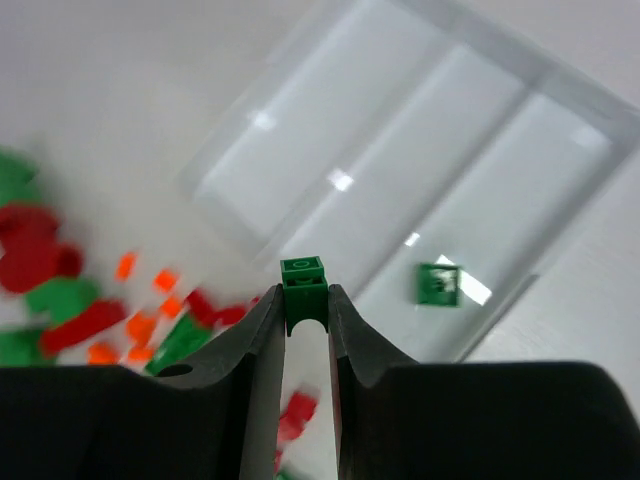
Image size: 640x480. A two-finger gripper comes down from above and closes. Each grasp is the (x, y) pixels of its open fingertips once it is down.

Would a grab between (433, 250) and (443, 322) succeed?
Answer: Yes

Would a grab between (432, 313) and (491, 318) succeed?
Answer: No

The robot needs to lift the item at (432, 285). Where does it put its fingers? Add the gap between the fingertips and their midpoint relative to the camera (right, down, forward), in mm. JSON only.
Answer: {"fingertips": [[402, 284], [472, 287]], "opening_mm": 53, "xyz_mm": [90, 34, 309]}

